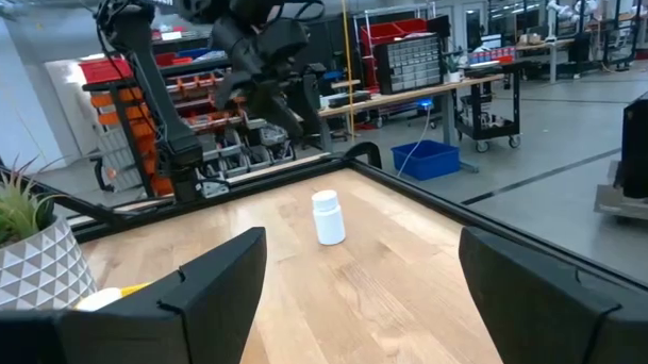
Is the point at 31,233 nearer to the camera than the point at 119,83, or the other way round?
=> The point at 31,233 is closer.
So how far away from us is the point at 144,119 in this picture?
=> 8 ft, roughly.
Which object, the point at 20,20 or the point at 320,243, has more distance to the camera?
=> Farther: the point at 20,20
